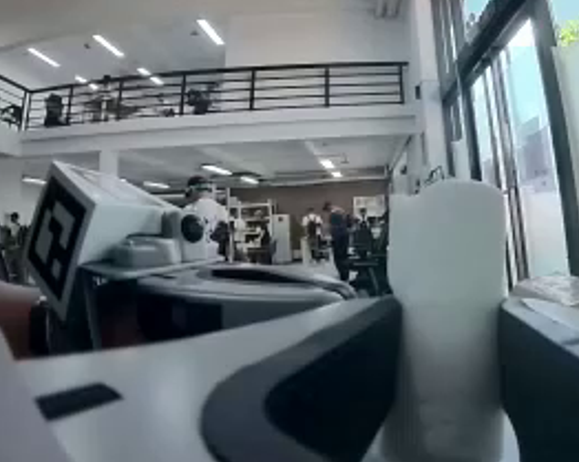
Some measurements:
Please report the distance between the lens and the surface at (259, 122). Report lengths in centimeters. Roughly is fine. Don't use digits.
=> five hundred twenty-eight centimetres
Straight-line distance, the surface at (259, 122) to the surface at (255, 111)? Report lengths in centimeters. Roughly is fine. Don't use digits.
=> eighteen centimetres
From the camera's point of view, is the surface at (208, 107) more than 1000 centimetres away? Answer yes or no.
=> no
Say how far the surface at (208, 76) is from the surface at (456, 56). Report lengths in centimeters. Roughly is fine. Don't use digits.
=> three hundred ninety-five centimetres
